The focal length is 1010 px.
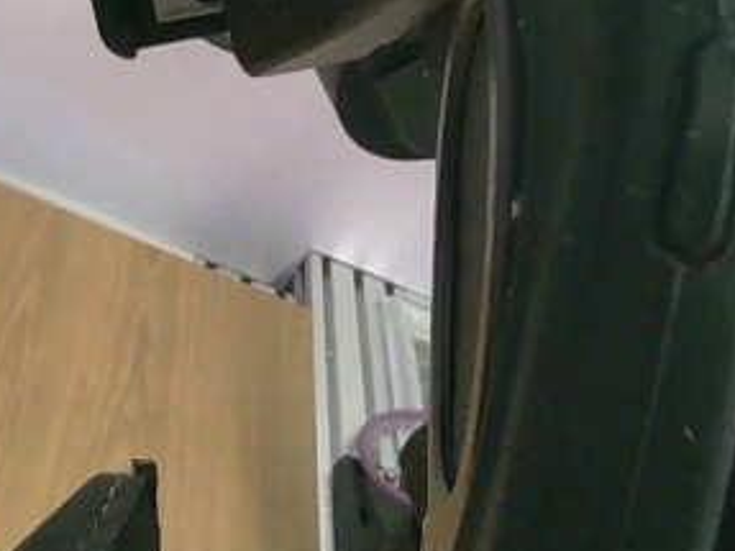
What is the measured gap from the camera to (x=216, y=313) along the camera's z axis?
699 mm

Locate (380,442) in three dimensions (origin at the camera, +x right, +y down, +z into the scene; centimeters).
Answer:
(0.8, 10.9, 68.2)

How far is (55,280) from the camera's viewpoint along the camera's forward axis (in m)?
0.634

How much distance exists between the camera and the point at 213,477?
23.31 inches

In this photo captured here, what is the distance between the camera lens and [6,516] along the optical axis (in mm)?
499

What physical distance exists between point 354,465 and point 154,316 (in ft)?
0.527

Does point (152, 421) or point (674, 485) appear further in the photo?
point (152, 421)

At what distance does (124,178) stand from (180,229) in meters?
0.063

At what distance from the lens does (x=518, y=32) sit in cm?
6.5

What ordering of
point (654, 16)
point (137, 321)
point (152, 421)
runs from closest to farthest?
point (654, 16) < point (152, 421) < point (137, 321)

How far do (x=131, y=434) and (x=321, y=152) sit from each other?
0.898 ft

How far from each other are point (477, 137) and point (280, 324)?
0.661 m

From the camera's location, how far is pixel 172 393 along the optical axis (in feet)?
2.037

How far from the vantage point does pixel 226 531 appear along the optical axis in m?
0.567

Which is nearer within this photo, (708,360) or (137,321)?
(708,360)

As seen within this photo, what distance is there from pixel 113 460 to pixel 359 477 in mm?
158

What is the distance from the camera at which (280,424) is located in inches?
25.77

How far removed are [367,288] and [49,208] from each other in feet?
0.865

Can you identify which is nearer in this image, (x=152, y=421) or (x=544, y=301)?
(x=544, y=301)

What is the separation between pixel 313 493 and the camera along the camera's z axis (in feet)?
2.058

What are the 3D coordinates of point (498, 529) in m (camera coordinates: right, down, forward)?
(0.008, 0.016, 0.065)

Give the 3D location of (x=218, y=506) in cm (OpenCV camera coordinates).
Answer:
(-8.4, 12.8, 57.7)

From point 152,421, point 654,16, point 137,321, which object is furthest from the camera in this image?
point 137,321
